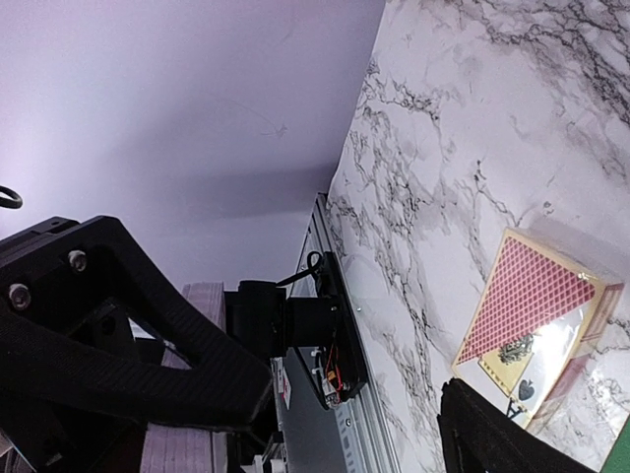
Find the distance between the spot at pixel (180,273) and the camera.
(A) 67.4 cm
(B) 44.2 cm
(A)
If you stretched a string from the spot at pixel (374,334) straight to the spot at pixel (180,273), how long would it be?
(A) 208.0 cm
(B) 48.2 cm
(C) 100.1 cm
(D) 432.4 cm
(B)
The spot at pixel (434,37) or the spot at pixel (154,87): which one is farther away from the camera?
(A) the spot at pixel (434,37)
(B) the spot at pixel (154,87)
(B)
